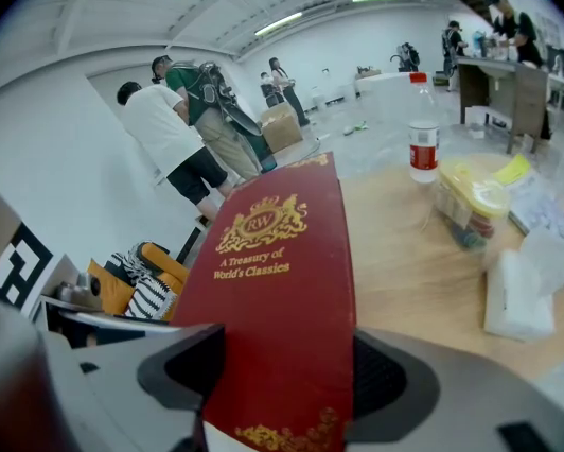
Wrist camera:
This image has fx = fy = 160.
What distance separates the spot at column 430, row 280 from the camera in inches? 6.7 inches
State how much farther from the camera the spot at column 155, row 291 is than the spot at column 412, row 243. (in inches) 20.3 inches
What's the depth to the spot at column 260, row 370 in inches? 3.3 inches
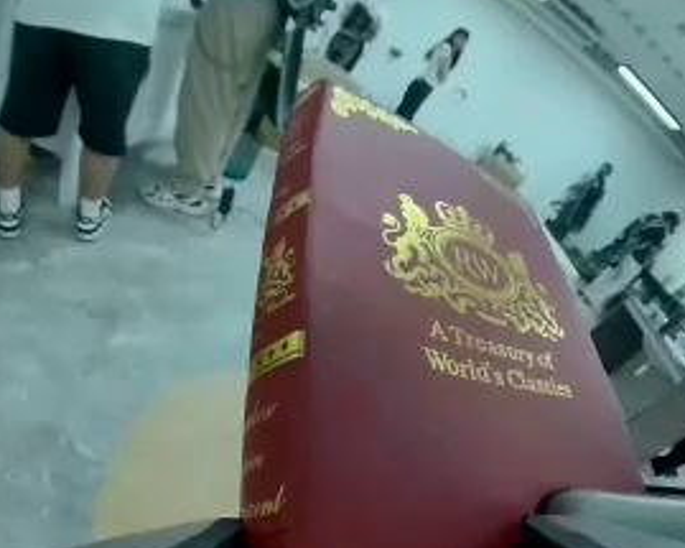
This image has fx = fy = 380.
What distance separates the spot at column 212, row 490 from the camera in inches? 19.6 inches
State how much farther from the camera the spot at column 131, row 230 is than the spot at column 64, row 460. (in inches) 28.8 inches
What's the depth to the spot at column 581, row 64 in inches? 169.1 inches
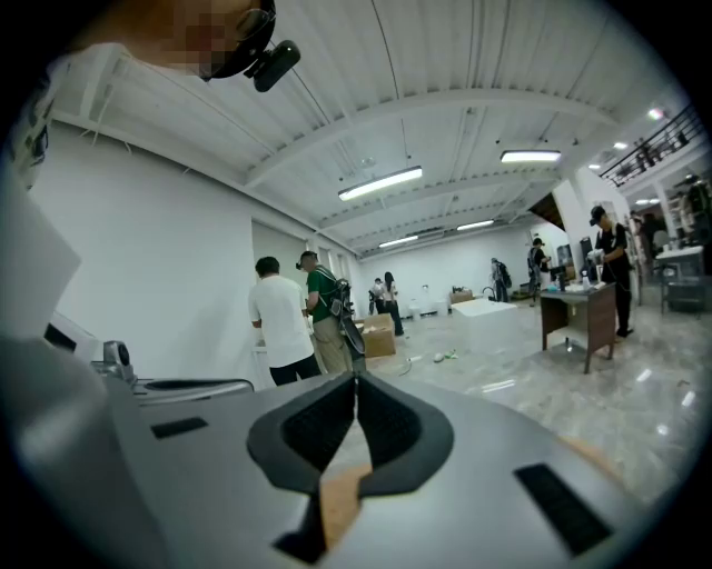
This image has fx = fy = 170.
What distance separates the spot at column 300, row 149 from the camera in inches? 54.1 inches
State how much farther from the camera the spot at column 284, row 243 is than the spot at column 220, row 375. (in inches) 57.3 inches
What's the depth to the spot at column 359, row 342 in inches? 71.6 inches
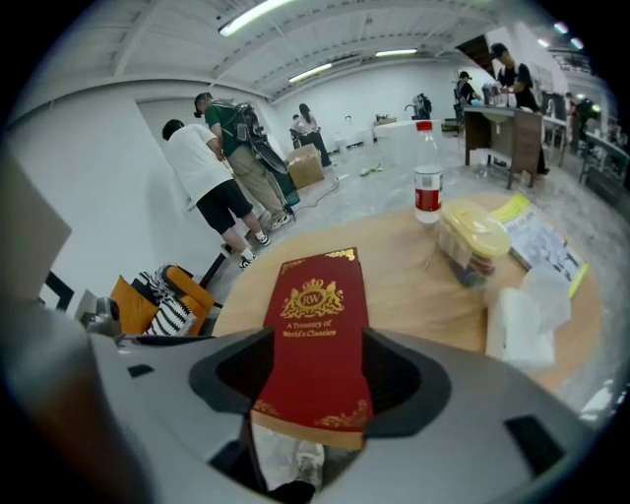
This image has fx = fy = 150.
What distance separates the spot at column 325, row 348 from the camera in inches? 6.8 inches
State how much farther from the camera the spot at column 205, row 281 is than the spot at column 359, row 380. (in inches) 52.3 inches
What's the depth to the spot at column 397, row 201 in inches? 49.3 inches
